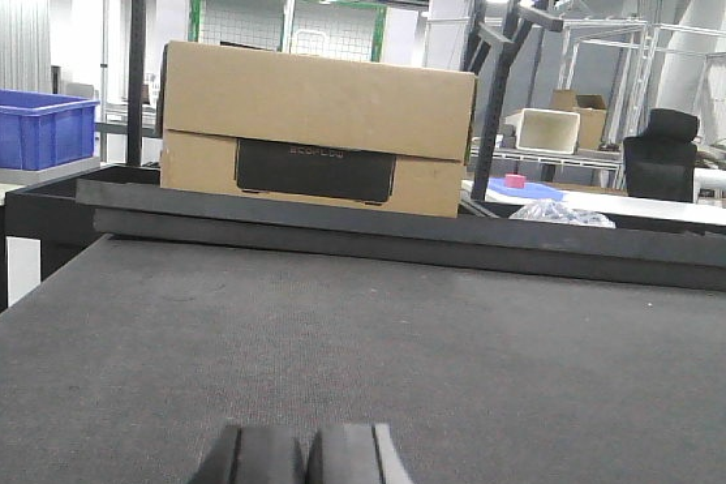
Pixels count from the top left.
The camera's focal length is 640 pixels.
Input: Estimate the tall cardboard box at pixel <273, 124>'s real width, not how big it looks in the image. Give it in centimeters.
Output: 20.2 centimeters or so.
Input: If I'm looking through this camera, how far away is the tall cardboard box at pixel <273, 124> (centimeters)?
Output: Depth: 92.4 centimeters.
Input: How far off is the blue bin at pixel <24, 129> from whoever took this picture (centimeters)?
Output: Roughly 140.9 centimeters.
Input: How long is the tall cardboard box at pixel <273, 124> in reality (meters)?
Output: around 0.440 meters
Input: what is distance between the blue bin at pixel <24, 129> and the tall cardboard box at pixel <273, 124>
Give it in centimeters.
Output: It's about 74.5 centimeters.
